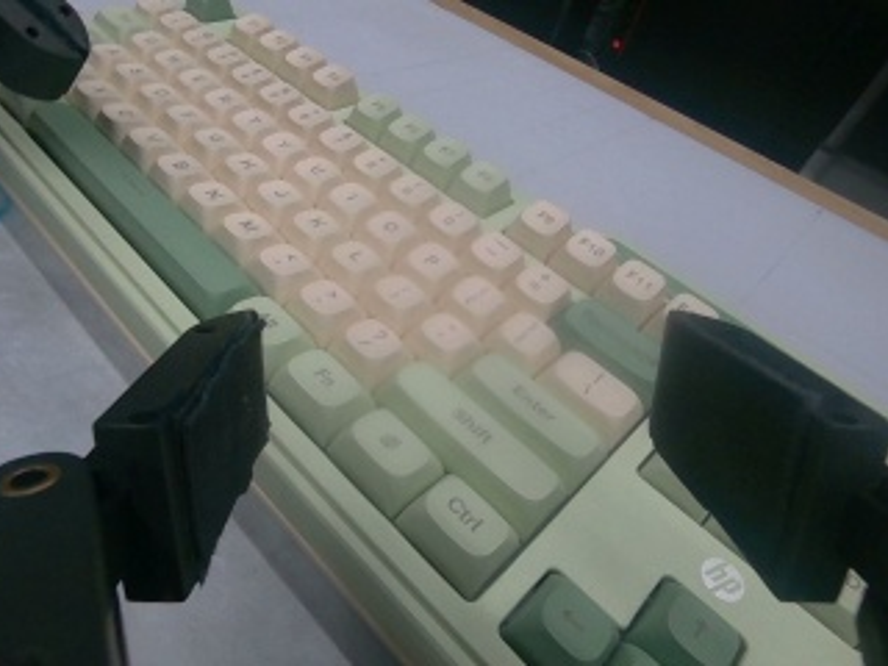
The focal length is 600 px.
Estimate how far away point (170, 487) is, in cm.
6.5
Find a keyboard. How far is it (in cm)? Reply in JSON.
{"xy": [231, 184], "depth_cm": 19.9}
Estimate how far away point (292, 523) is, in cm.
14.1
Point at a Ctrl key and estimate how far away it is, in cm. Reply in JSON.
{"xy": [450, 525], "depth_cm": 12.6}
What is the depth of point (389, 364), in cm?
15.5
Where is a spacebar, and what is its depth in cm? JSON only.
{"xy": [198, 270], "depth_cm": 16.4}
